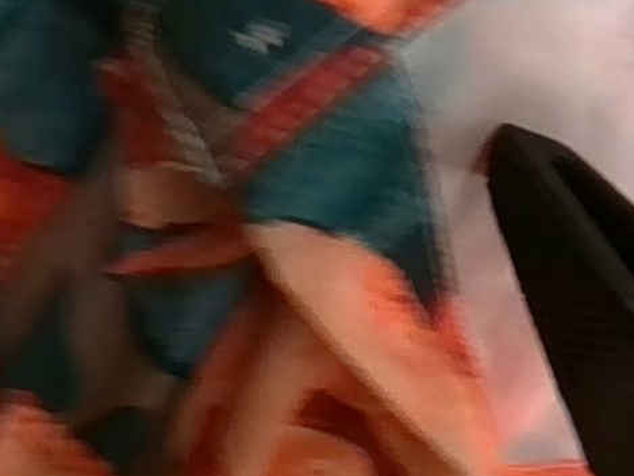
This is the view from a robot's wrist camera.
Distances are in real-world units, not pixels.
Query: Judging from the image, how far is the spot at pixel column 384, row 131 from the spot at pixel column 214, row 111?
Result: 2.5 centimetres
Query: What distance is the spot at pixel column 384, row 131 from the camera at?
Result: 12.9 centimetres
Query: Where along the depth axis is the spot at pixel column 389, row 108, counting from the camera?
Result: 12.9 centimetres
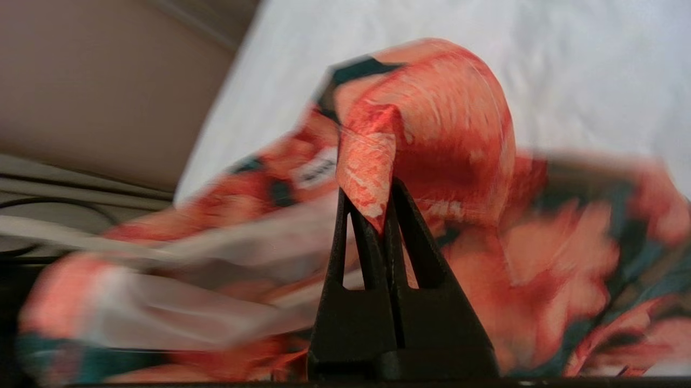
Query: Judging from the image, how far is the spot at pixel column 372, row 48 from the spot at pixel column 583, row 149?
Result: 33.7 centimetres
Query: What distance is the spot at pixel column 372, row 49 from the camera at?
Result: 54.7 centimetres
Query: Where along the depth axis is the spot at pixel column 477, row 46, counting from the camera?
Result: 43.8 centimetres
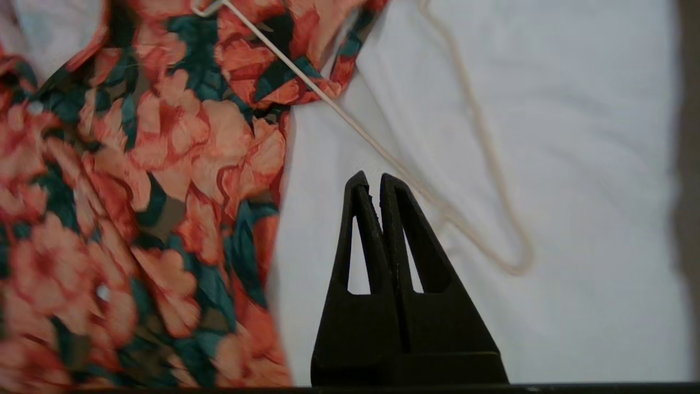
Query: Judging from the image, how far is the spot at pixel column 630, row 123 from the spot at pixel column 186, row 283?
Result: 38.2 centimetres
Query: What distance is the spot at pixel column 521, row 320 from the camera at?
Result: 25.3 centimetres
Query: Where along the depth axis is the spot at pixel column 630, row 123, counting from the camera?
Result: 24.7 centimetres
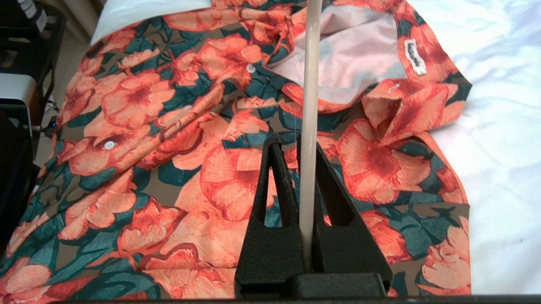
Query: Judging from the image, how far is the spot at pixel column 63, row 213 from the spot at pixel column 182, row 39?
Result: 30.2 centimetres
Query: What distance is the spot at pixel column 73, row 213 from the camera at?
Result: 29.4 centimetres
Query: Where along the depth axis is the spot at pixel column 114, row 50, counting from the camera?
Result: 44.8 centimetres
